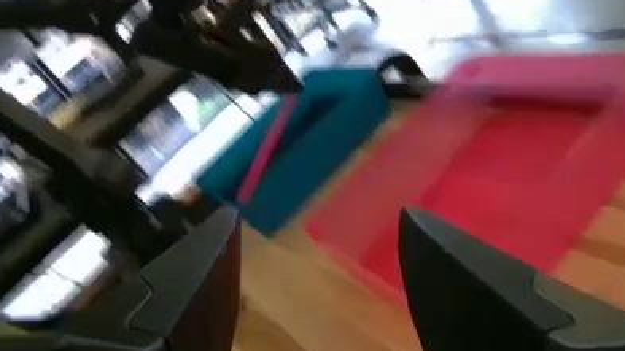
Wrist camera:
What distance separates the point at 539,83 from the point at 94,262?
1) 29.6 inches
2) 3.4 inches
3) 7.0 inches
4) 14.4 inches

1) 29.6 inches

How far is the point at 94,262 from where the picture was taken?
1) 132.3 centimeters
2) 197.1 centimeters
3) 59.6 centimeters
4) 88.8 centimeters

4) 88.8 centimeters

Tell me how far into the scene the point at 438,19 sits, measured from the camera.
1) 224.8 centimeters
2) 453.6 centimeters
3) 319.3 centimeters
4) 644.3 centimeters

3) 319.3 centimeters

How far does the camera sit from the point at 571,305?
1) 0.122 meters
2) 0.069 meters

2) 0.069 meters

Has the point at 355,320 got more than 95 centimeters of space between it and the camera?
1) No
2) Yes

1) No

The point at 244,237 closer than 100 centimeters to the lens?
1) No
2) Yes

2) Yes

